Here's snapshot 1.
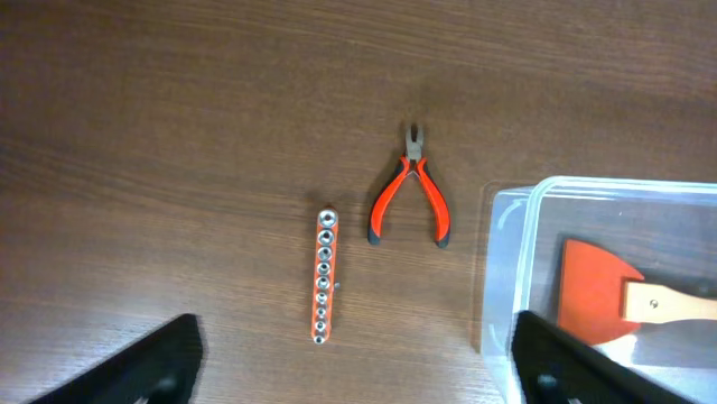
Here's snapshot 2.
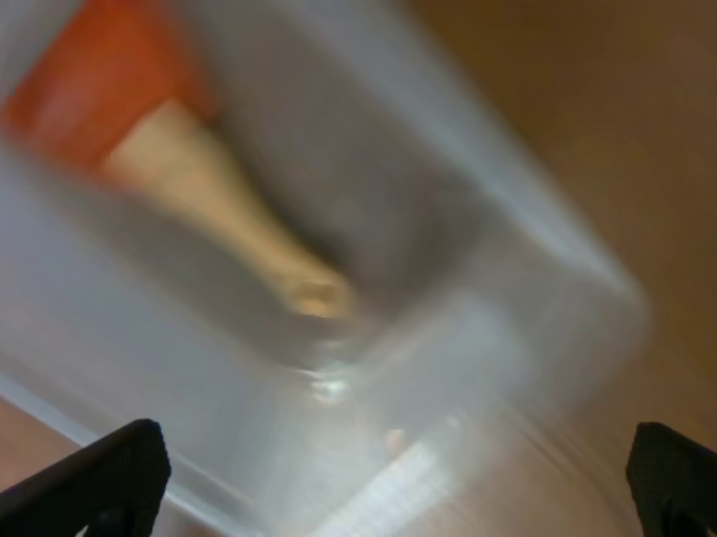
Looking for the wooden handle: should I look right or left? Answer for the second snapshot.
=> left
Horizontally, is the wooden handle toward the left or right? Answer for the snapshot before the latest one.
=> right
